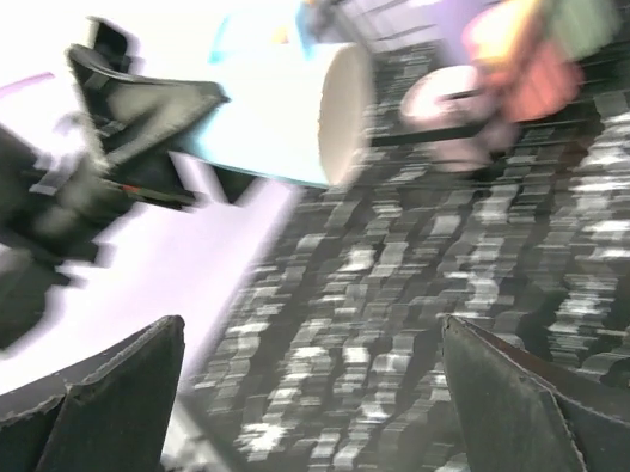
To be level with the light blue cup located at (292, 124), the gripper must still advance 0.136m.
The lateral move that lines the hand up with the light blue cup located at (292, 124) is 0.009m left.
